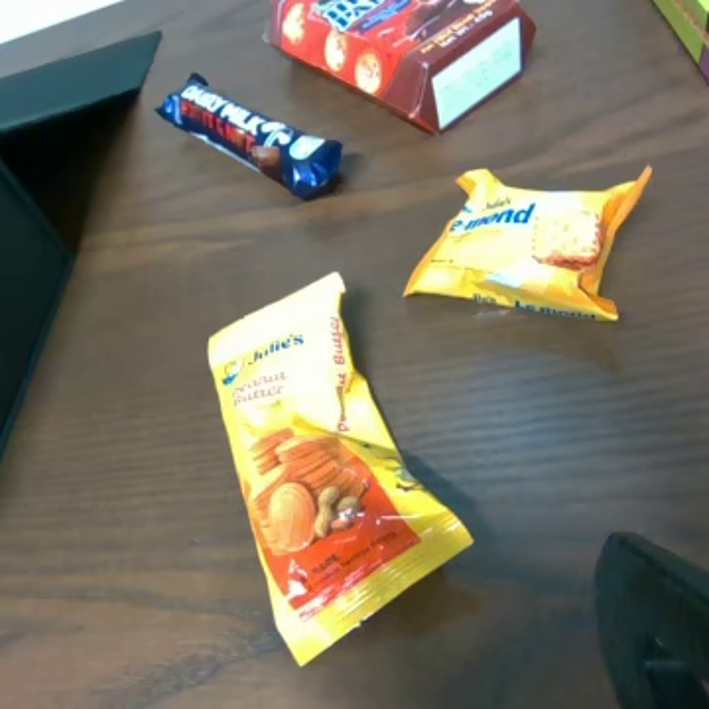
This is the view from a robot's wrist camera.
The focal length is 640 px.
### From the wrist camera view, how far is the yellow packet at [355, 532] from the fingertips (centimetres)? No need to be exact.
10 centimeters

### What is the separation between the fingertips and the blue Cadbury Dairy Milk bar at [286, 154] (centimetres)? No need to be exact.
25 centimeters

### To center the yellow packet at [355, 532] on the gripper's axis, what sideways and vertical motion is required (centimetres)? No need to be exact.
right by 2 centimeters, down by 6 centimeters

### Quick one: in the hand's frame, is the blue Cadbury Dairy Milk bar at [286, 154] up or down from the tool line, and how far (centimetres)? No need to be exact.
up by 3 centimeters

